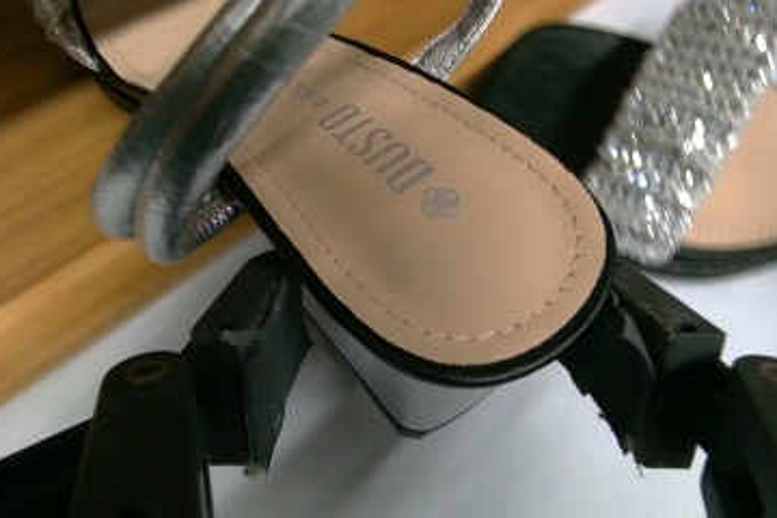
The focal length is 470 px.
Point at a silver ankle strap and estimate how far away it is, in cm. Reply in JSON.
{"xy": [704, 74], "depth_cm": 12.7}
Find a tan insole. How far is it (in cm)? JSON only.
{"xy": [441, 223], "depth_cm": 8.2}
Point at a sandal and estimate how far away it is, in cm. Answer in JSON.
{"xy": [773, 212], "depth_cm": 14.9}
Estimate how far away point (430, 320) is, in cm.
7.3
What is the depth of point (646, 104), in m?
0.129
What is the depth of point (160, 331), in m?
0.138
